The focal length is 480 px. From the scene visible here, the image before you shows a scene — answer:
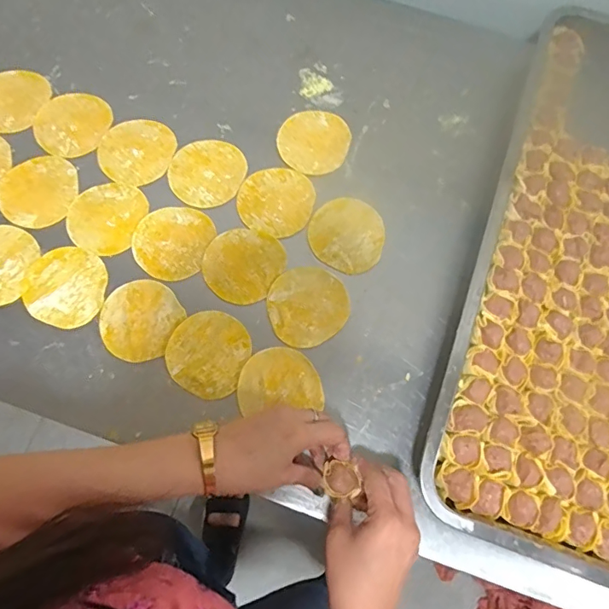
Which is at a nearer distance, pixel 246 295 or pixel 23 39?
pixel 246 295

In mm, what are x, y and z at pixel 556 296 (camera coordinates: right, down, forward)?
(249, -8, 474)

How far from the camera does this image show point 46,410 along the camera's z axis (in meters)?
0.459

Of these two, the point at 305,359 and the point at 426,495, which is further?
the point at 305,359

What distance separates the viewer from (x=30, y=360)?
1.513 feet

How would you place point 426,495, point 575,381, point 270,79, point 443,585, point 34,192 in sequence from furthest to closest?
point 443,585
point 270,79
point 34,192
point 575,381
point 426,495

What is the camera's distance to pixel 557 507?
0.418 metres

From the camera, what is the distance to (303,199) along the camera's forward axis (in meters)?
0.526

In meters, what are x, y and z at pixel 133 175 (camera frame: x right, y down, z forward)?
(-0.187, -0.141, 0.525)

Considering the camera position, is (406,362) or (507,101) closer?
(406,362)

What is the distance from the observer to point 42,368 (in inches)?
18.16

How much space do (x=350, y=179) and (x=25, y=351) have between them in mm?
377

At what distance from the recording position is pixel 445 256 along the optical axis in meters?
0.518

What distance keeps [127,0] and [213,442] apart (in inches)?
21.72

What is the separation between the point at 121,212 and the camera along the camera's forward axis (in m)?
0.511

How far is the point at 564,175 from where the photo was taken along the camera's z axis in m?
0.516

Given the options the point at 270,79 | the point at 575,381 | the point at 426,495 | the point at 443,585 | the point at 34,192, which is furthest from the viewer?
the point at 443,585

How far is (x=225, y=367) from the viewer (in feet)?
1.539

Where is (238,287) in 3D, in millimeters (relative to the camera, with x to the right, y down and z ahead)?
(-68, -18, 491)

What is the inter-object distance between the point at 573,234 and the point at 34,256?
0.555 meters

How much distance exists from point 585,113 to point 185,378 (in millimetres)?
739

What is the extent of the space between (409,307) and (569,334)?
0.153 m

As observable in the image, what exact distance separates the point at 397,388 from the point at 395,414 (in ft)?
0.084
